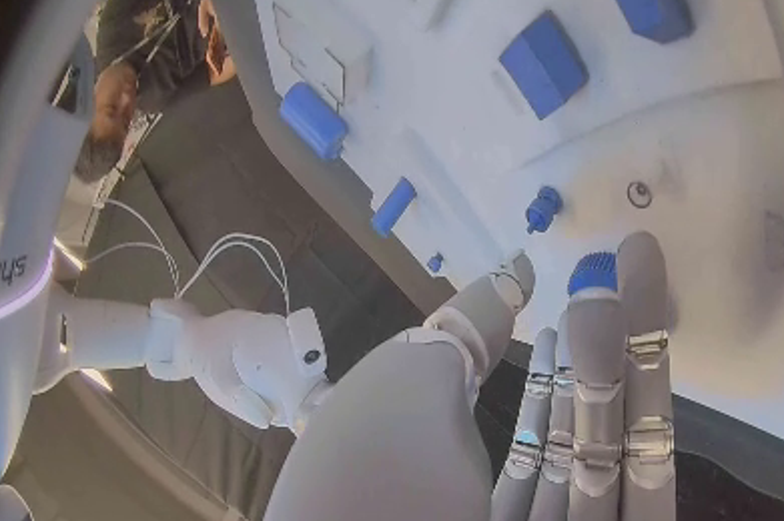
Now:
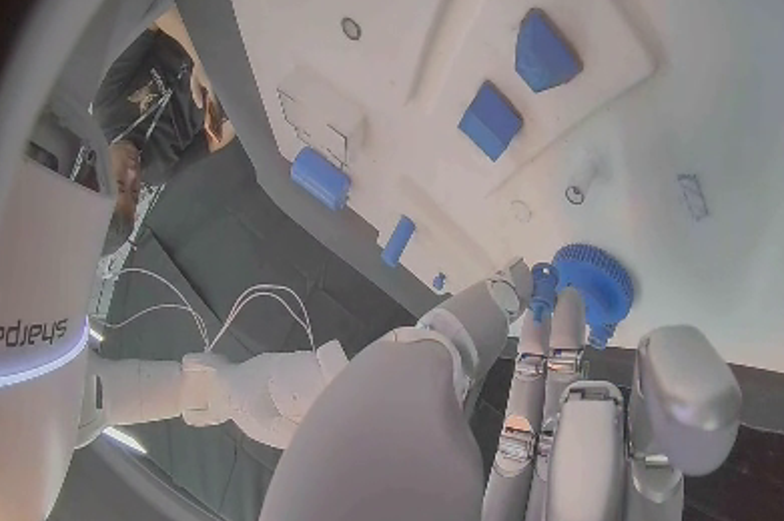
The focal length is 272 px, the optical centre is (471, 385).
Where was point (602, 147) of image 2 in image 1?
[683, 145]
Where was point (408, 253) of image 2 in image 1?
[403, 223]
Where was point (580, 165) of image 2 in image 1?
[649, 159]
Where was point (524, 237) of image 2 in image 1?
[552, 232]
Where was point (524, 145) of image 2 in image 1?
[581, 112]
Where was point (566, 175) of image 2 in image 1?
[629, 167]
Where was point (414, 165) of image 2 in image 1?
[424, 117]
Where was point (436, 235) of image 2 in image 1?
[439, 207]
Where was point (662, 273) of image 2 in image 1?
[707, 314]
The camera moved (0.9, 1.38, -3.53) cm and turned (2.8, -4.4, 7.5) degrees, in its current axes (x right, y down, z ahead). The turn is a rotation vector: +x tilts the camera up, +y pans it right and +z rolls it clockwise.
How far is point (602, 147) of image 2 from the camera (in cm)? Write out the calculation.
Match in image 1: (683, 145)
Lens distortion: too large to triangulate
Depth by eye: about 9.5 cm
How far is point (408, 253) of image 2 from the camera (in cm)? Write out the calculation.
Match in image 1: (403, 223)
Lens distortion: too large to triangulate
Depth by eye: about 30.6 cm
